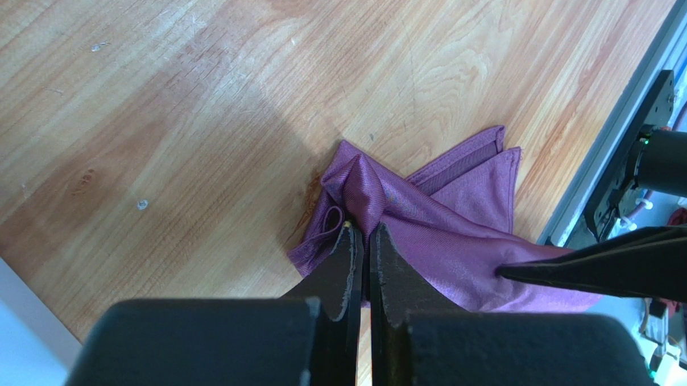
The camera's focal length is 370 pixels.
With 2 centimeters more along my pointing direction, would I still be short of the purple cloth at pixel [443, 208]? Return a boolean. -> true
Work out how far left or right the purple cloth is from the claw. I need it in centimetres. No need to be exact. Reply in plain English. -> Best guess: 4 centimeters right.
